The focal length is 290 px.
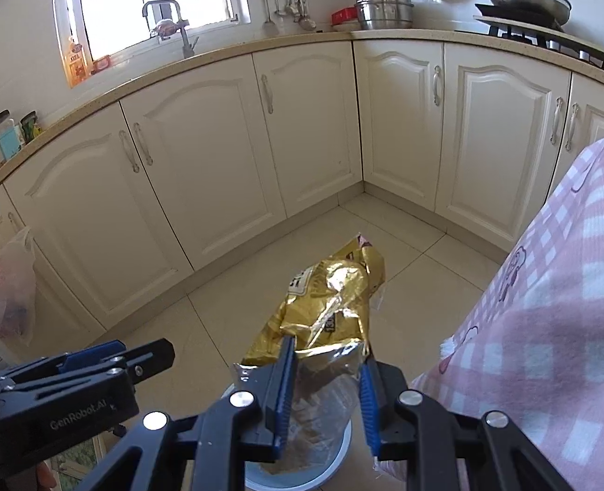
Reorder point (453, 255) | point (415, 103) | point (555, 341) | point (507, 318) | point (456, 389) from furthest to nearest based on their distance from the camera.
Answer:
point (453, 255)
point (415, 103)
point (456, 389)
point (507, 318)
point (555, 341)

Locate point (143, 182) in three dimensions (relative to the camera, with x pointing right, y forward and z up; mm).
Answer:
(-479, 763, 199)

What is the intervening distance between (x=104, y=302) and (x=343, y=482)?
0.927 m

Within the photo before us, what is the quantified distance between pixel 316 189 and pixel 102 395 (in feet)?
3.845

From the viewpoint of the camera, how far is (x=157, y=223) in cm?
85.6

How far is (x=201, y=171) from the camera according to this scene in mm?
868

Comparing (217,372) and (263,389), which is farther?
(217,372)

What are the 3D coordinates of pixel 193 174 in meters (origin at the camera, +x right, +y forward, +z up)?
(-0.345, 0.856, 0.230)

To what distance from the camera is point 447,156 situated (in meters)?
0.884

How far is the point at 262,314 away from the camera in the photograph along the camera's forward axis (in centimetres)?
92.2

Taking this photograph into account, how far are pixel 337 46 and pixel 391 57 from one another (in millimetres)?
212

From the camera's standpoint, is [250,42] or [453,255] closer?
[250,42]

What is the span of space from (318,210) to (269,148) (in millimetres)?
393

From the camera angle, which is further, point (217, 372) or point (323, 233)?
point (323, 233)

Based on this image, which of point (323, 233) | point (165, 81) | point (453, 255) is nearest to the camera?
point (165, 81)

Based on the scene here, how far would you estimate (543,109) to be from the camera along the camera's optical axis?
50.0cm

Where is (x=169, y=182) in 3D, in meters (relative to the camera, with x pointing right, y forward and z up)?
(-0.413, 0.819, 0.201)

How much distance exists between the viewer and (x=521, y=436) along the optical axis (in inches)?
1.79

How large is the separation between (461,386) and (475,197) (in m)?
0.949

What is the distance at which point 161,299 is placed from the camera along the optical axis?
0.977 meters

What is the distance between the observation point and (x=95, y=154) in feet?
2.060

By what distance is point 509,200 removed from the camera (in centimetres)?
74.7

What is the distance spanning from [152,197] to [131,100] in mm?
313
